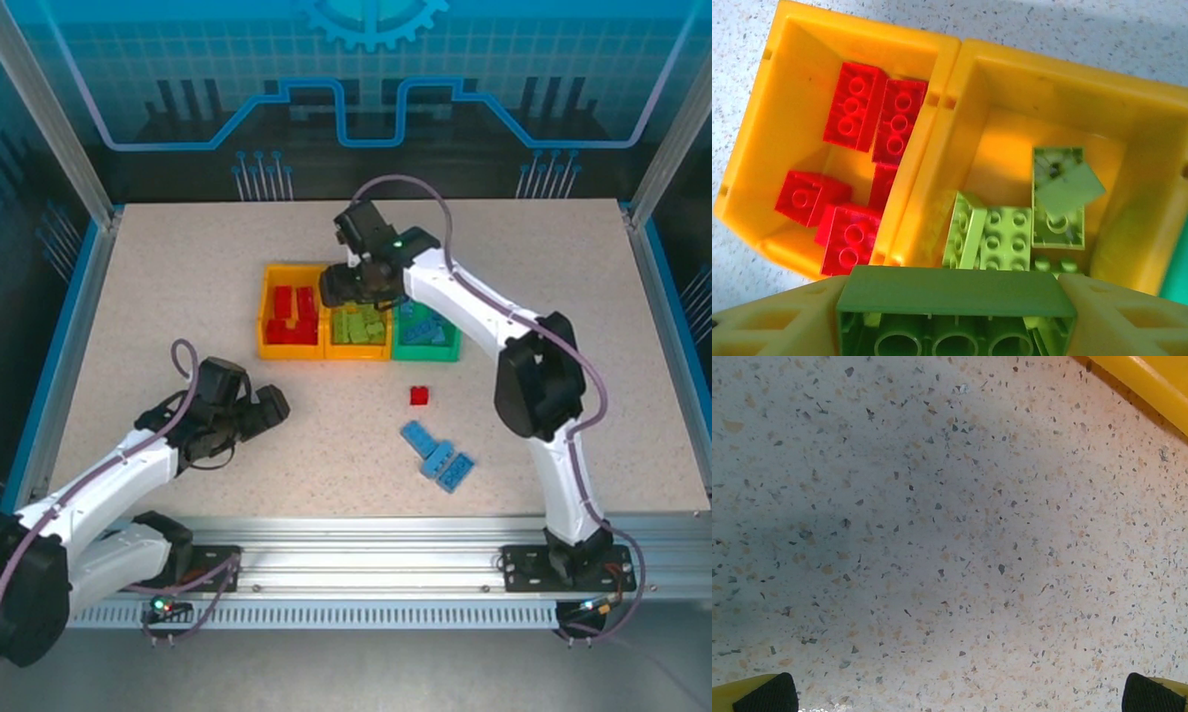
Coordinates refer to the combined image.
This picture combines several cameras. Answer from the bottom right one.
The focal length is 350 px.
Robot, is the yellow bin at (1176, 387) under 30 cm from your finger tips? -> Yes.
